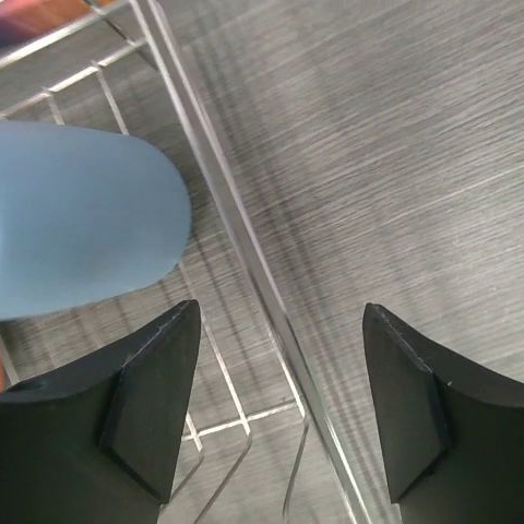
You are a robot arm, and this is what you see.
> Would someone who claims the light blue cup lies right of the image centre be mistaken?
yes
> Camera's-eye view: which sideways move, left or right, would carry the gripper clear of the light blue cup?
right
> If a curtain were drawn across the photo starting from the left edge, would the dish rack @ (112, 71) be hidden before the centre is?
yes
